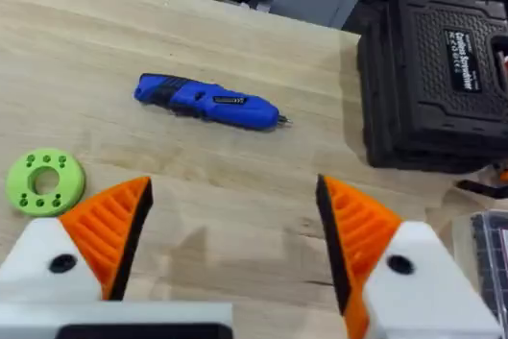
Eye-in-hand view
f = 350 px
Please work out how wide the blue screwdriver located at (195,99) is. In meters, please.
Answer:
About 0.052 meters across.
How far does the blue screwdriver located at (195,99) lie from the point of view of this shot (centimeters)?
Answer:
About 48.8 centimeters from the camera.
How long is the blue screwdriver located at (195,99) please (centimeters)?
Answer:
22.1 centimeters, roughly.
